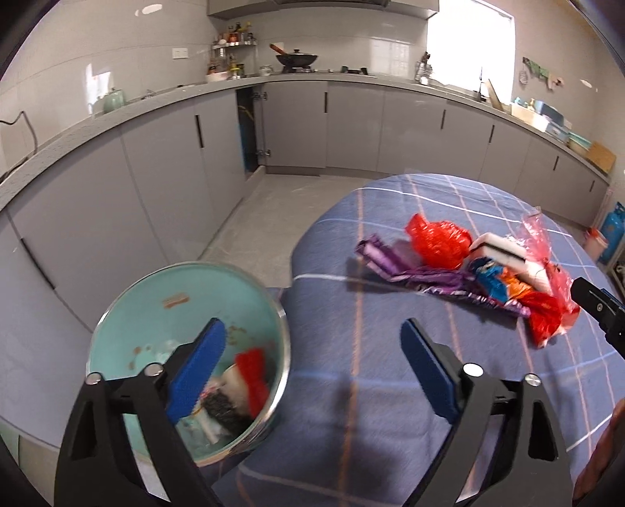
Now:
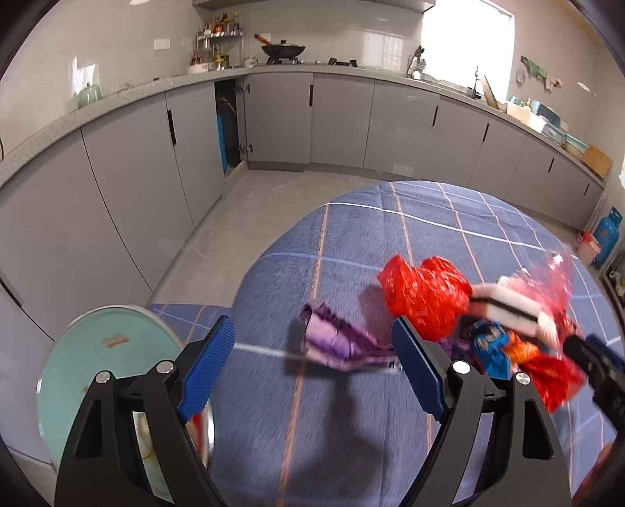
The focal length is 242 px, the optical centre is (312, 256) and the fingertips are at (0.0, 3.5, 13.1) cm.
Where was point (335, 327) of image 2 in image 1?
[383, 252]
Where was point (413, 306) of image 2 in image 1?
[430, 241]
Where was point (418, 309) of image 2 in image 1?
[434, 243]
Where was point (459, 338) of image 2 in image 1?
[466, 271]
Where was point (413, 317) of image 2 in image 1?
[431, 249]
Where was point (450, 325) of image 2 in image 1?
[458, 258]
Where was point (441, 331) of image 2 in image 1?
[452, 260]
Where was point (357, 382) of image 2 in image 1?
[398, 296]
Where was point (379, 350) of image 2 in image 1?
[413, 269]
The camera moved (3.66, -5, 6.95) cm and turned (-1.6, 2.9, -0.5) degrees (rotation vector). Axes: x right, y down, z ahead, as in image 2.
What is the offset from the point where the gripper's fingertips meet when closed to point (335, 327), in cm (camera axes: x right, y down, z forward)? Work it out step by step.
In image 1: (383, 252)
Lens distortion: small
Without the rotation = (383, 252) rotated by (1.6, -2.9, 0.5) degrees = (370, 246)
Parallax in y = 246 - 327 = -81 px
Pixels from centre = 246 - 256 = -10 px
Depth = (focal length * move down - pixels from centre * move ahead) / parallax = (242 * (-5) - (-10) * 6.95) / (-81) = (-1210 - (-69.5)) / (-81) = -1140.5 / (-81) = 14.1 cm
Right of the camera ~ 1.4 cm
Down from the camera ~ 4.3 cm
From the fingertips = (right, down, depth) - fingertips = (1.4, 4.3, 14.1) - (0.0, 3.5, 13.1) = (1.4, 0.8, 1.0) cm
Between the fingers? maybe
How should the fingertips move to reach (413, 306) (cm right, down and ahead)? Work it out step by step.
In image 1: (430, 241)
Lens distortion: too large to triangulate
Depth by eye ~ 14.1 cm
Right of the camera ~ 6.4 cm
Down from the camera ~ 3.2 cm
From the fingertips = (right, down, depth) - fingertips = (6.4, 3.2, 14.1) - (0.0, 3.5, 13.1) = (6.4, -0.3, 1.0) cm
Between the fingers? no
